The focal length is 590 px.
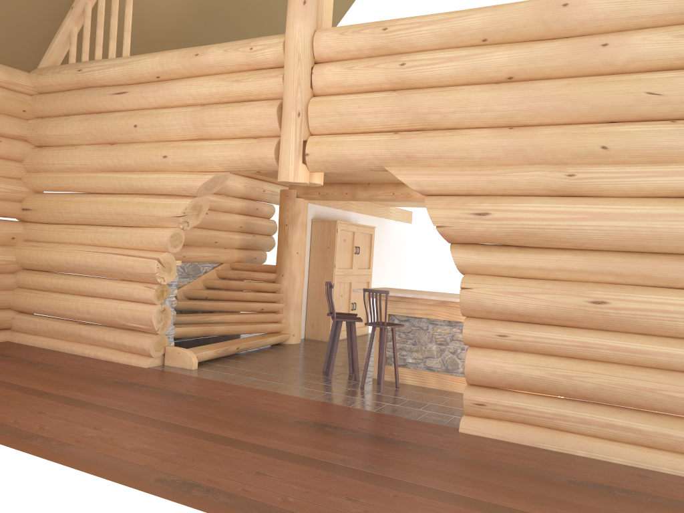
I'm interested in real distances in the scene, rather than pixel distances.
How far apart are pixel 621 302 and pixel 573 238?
2.42 feet

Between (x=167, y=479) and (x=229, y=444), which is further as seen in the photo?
(x=229, y=444)

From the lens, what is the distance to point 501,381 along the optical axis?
6.02 meters

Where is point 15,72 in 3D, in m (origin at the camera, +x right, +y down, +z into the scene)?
(-5.20, -2.94, 9.45)

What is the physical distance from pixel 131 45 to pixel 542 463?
31.4 ft

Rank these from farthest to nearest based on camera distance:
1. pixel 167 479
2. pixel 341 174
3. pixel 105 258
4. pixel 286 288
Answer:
pixel 286 288 > pixel 341 174 > pixel 105 258 > pixel 167 479

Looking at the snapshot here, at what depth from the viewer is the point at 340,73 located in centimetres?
704

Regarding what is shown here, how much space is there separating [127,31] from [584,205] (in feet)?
23.1

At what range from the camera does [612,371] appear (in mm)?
5560

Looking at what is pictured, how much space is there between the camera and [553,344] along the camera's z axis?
228 inches

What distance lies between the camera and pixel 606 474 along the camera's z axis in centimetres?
511

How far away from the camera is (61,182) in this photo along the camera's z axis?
929 centimetres

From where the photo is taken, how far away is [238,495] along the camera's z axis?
4211mm

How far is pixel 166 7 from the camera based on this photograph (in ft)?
34.7

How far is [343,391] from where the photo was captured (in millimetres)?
7607

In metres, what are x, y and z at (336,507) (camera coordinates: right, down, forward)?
(-0.03, 1.75, 4.12)

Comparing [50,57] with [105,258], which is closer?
[105,258]

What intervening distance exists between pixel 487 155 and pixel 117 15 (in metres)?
6.35

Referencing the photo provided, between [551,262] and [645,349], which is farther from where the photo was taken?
[551,262]

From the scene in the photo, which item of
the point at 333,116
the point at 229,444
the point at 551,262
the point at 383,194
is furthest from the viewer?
the point at 383,194

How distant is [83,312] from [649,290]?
7.55 m

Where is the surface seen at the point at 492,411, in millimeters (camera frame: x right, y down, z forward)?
(1540, 1581, 6055)

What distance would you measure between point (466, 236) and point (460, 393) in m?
2.63
